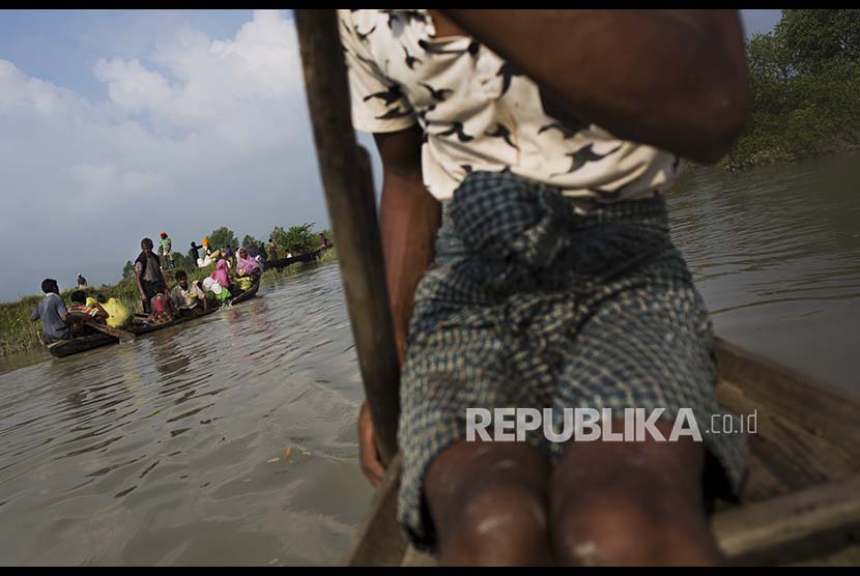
the patterned shirt at (481, 115) depth estimate: 107 cm
depth of the checkered sarong at (550, 324): 103 cm
depth reading for the spot at (457, 275): 110 cm
